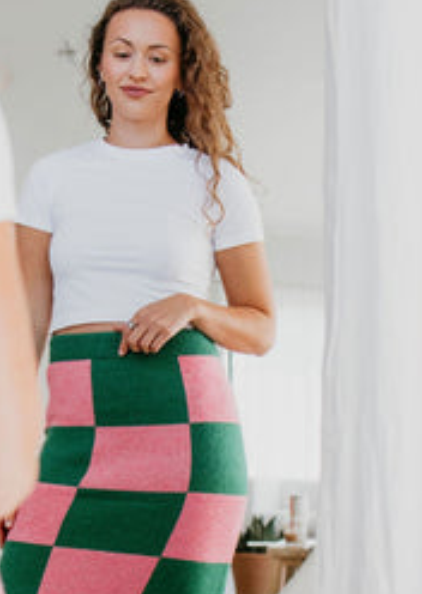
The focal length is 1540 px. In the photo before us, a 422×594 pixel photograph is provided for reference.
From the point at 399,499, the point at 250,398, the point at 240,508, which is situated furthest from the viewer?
the point at 250,398

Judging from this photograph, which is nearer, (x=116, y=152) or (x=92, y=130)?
(x=116, y=152)

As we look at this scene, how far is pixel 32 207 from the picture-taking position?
248cm

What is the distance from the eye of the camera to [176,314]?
7.51ft

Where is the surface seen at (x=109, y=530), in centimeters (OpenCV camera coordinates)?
(-15, 36, 233)

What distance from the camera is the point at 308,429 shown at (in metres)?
11.6

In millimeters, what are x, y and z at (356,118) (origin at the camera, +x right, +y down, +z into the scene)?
(155, -191, 1669)

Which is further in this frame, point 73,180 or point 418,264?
point 73,180

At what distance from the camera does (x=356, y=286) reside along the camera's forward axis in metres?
1.68

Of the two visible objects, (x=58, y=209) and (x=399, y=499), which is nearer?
(x=399, y=499)

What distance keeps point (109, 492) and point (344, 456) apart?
29.9 inches

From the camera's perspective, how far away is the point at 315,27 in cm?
781

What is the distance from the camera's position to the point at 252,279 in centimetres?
245

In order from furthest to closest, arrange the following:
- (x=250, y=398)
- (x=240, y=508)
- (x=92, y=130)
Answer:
(x=250, y=398), (x=92, y=130), (x=240, y=508)

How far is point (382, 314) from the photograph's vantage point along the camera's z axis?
1.66 metres

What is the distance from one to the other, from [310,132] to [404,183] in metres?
7.74

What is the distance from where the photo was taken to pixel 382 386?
1.65 meters

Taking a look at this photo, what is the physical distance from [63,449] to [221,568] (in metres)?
0.31

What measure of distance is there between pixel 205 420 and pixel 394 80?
2.70ft

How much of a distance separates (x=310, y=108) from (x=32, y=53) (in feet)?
5.84

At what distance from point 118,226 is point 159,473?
390 millimetres

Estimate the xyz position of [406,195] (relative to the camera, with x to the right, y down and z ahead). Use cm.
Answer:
(21, -11, 165)

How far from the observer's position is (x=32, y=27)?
25.5 ft
